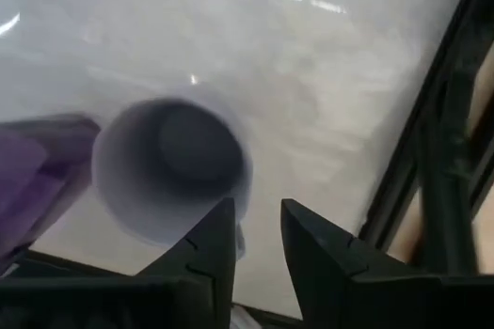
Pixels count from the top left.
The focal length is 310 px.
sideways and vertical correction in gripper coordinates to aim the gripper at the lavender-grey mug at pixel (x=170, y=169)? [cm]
Move the gripper 6.6 cm left and 4.5 cm down.
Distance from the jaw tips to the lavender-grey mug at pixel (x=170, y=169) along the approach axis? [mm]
Looks like 147 mm.
